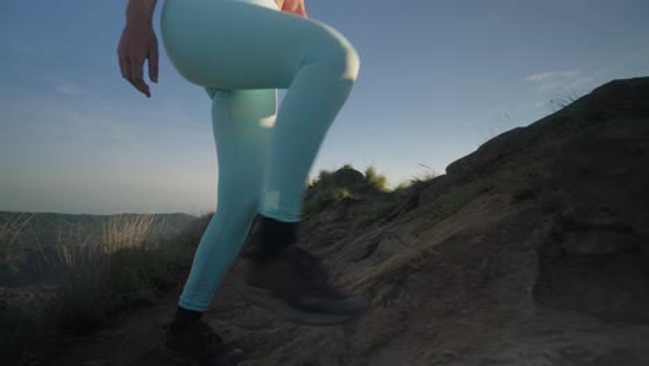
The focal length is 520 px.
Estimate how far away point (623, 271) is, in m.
1.695
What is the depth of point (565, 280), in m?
1.707
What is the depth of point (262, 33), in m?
1.225
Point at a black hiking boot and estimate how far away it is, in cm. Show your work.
Pixel: (298, 290)
Opposite edges: (247, 269), (361, 314)
Apparent size = sqrt((361 - 247)^2 + (314 - 269)^2) = 123 px
Real size: about 27.0 cm
Distance = focal length * real size / apparent size = 520 * 27.0 / 123 = 114.1 cm
